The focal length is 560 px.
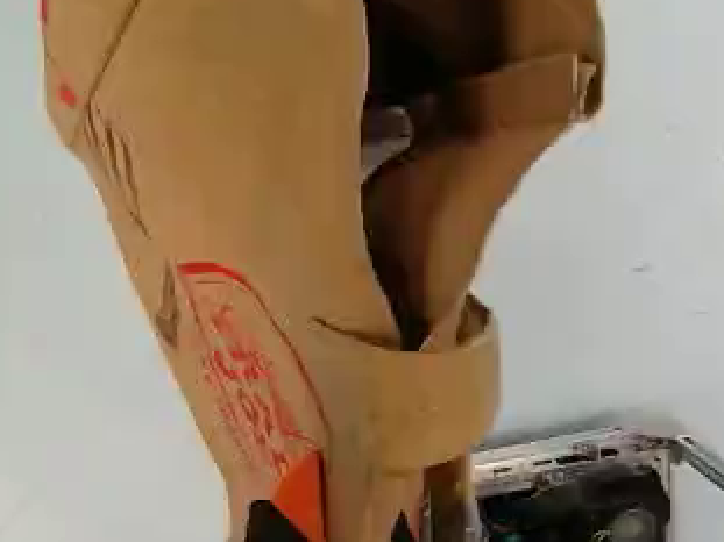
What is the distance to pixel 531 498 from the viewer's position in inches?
25.10

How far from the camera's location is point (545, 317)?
0.71 m

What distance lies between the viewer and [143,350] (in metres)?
0.70

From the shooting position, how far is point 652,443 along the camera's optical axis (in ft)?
2.12

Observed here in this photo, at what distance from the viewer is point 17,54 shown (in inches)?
25.57

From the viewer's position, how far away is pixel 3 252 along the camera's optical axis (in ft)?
2.22

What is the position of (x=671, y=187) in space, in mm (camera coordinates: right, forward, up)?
(357, 698, 90)

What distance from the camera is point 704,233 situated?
0.71 meters

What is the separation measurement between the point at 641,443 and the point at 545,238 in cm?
27.0

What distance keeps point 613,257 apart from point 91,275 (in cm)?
63.8

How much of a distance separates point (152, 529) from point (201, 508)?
8.4 cm

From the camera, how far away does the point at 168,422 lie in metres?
0.71

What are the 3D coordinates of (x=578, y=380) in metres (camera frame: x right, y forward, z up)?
(0.281, 0.725, -0.145)

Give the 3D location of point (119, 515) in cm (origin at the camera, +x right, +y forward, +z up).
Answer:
(-35.2, 72.9, -35.0)

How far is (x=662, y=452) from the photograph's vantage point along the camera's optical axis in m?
0.64

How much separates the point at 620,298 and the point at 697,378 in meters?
0.15

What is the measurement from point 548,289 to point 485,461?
0.23m

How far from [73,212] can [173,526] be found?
447 millimetres
